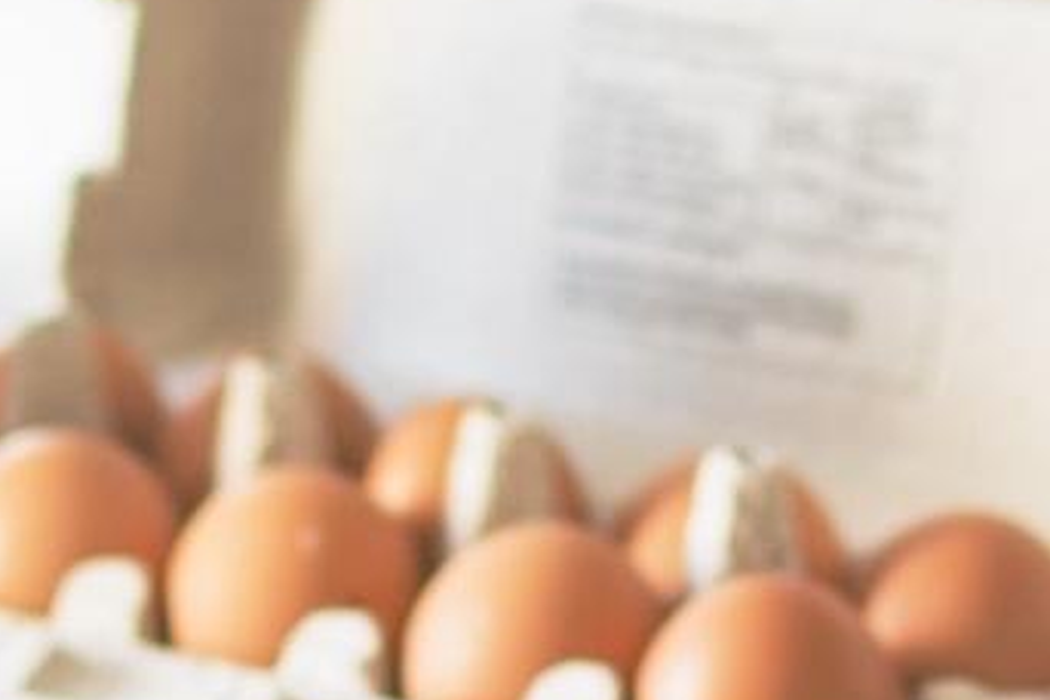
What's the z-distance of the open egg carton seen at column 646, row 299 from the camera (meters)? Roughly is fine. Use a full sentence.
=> From where the picture was taken, the open egg carton seen at column 646, row 299 is about 1.18 meters away.
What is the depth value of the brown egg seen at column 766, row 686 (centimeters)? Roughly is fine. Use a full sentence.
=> The camera is separated from the brown egg seen at column 766, row 686 by 105 centimeters.
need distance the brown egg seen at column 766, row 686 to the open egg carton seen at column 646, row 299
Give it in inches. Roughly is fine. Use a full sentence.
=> The vector from the brown egg seen at column 766, row 686 to the open egg carton seen at column 646, row 299 has a length of 6 inches.
